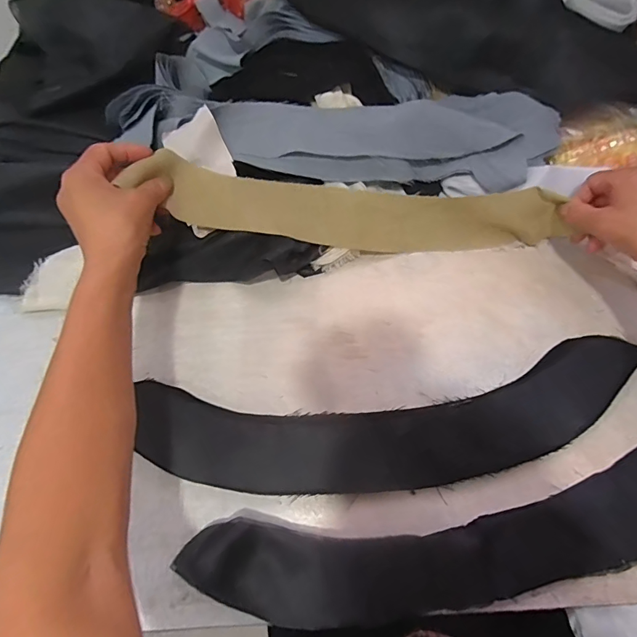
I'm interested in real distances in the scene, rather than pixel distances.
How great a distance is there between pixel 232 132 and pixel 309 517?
0.368 m

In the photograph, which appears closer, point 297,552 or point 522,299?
point 297,552

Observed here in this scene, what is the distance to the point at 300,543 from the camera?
33.2 centimetres

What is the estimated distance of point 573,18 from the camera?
420 millimetres

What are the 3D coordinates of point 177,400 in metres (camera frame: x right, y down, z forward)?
(-0.122, 0.071, 0.373)

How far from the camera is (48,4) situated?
0.485m

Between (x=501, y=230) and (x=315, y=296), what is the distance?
0.664ft

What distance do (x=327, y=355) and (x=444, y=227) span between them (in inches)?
6.91

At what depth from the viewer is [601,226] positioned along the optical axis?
1.194 feet

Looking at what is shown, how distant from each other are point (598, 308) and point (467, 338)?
135 millimetres

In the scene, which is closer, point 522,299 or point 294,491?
point 294,491

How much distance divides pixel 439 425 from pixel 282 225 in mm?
226

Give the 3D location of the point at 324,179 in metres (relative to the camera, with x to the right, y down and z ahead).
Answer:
(0.007, -0.142, 0.439)

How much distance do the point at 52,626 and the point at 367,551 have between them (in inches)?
8.20

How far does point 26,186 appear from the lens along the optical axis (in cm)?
40.9

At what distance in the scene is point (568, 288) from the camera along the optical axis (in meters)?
0.427

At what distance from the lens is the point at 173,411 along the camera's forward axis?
1.209ft

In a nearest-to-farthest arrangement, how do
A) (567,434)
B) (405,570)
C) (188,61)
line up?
1. (405,570)
2. (567,434)
3. (188,61)

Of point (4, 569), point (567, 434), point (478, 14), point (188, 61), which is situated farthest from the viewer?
point (188, 61)

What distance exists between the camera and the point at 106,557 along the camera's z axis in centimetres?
23.7

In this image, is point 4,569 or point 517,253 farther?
point 517,253

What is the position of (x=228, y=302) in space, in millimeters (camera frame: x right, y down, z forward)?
(-89, -15, 426)

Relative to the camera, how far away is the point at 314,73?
432mm
